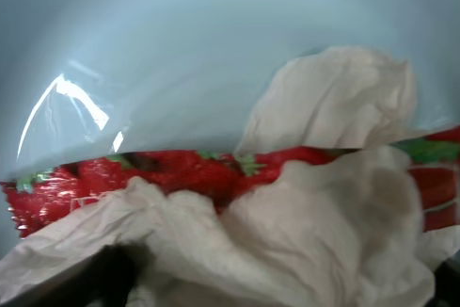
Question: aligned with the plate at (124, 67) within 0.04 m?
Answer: no

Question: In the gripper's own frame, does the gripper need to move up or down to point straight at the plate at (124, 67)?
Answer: up

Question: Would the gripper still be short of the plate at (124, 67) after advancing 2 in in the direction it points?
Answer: no

